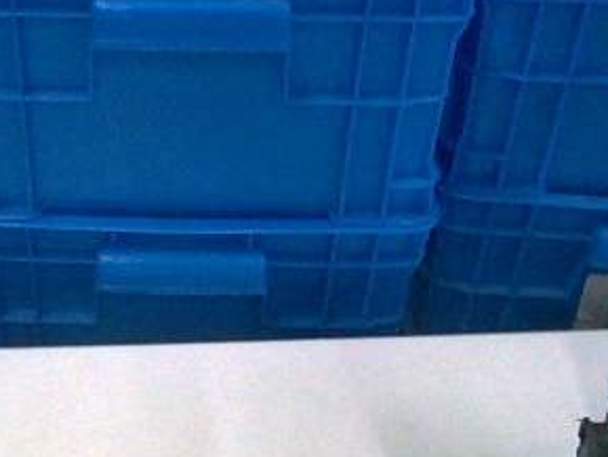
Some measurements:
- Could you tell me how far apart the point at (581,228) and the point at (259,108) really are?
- 24.3 cm
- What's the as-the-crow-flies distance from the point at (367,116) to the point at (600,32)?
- 14.9 cm
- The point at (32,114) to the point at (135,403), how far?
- 17.2 cm
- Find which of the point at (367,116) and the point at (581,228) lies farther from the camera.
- The point at (581,228)
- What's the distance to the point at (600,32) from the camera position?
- 52.6 cm
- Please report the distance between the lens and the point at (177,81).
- 46.4 cm
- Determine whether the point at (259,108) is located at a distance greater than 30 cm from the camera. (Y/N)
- Y
